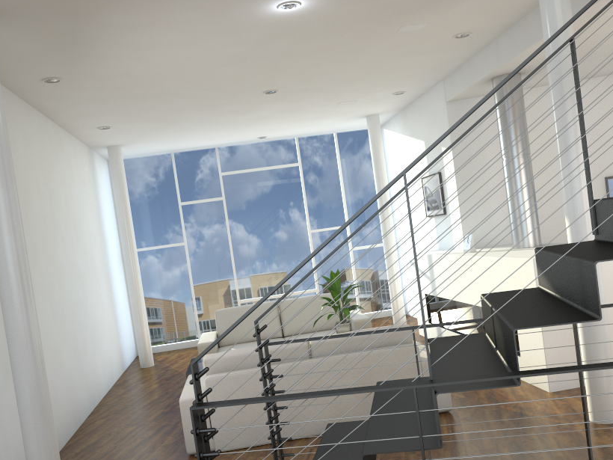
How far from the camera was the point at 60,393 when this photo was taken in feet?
14.8

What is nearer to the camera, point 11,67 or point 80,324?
point 11,67

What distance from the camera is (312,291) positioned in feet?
27.5

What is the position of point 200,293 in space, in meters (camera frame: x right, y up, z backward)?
(-1.32, -0.79, -8.22)

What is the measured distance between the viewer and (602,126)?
590 centimetres

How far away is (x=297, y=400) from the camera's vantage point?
3.84m

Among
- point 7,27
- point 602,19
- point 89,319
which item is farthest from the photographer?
point 89,319

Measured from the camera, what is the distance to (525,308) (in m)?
2.27

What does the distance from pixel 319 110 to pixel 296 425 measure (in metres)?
3.75

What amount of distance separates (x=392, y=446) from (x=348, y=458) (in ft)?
1.55

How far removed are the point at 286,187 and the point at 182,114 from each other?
2.58 m

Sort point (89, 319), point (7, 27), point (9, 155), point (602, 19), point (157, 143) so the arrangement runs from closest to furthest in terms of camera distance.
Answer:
point (9, 155)
point (7, 27)
point (602, 19)
point (89, 319)
point (157, 143)

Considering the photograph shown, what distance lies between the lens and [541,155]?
5.99m

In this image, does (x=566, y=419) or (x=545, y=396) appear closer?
(x=566, y=419)

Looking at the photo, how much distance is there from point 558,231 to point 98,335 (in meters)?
4.28

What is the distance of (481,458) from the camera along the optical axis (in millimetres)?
3150

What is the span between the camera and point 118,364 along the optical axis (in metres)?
6.77

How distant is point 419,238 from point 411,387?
221 inches

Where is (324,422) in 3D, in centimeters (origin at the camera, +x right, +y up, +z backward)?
(10, -113, -386)

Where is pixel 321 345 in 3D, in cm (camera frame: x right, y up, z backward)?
(9, -69, -393)

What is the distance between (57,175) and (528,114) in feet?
13.4

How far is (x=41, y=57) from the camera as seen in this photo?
153 inches
